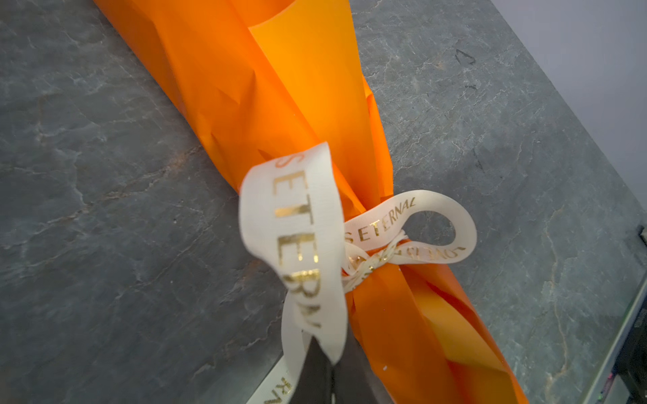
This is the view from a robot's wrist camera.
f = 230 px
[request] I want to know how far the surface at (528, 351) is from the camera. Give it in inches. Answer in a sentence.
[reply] From where the picture was taken, the surface at (528, 351) is about 9.0 in away.
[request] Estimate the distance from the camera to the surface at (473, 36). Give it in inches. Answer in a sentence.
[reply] Looking through the camera, the surface at (473, 36) is about 16.9 in away.
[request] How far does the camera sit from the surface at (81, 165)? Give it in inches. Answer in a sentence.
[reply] The range from the camera to the surface at (81, 165) is 6.4 in.
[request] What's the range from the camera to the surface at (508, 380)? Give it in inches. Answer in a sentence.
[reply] The distance between the lens and the surface at (508, 380) is 4.5 in.
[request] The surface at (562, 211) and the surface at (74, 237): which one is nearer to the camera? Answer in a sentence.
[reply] Out of the surface at (562, 211) and the surface at (74, 237), closest to the camera is the surface at (74, 237).
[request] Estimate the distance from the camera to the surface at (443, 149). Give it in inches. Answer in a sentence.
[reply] The distance between the lens and the surface at (443, 149) is 11.4 in.
